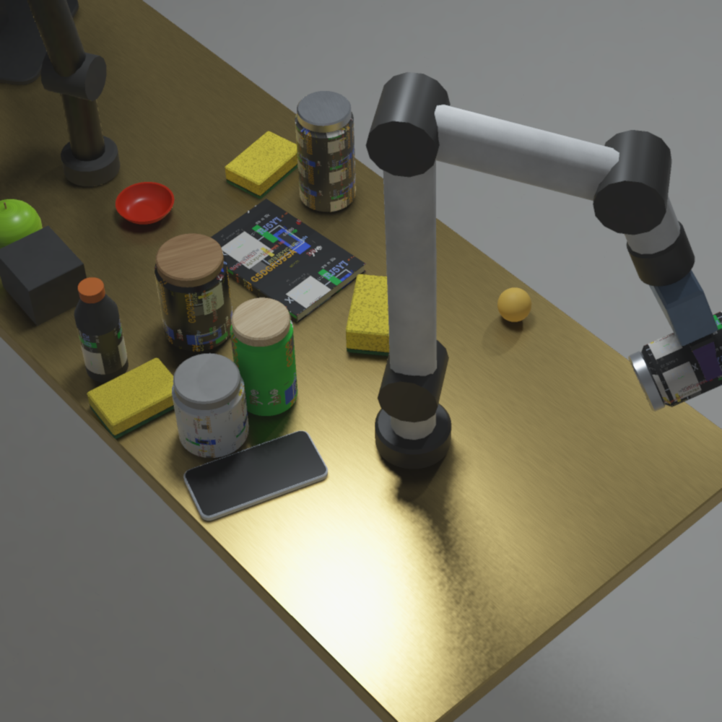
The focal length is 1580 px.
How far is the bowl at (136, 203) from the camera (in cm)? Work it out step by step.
Physical size: about 7.8 cm
Endpoints: (115, 203), (173, 203)
Size in the image = 173 - 115 = 58 px
Distance = focal length * physical size / size in the image = 1580 * 7.8 / 58 = 212.5 cm
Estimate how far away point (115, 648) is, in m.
2.76
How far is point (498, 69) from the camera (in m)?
3.82
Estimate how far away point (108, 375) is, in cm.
192.9
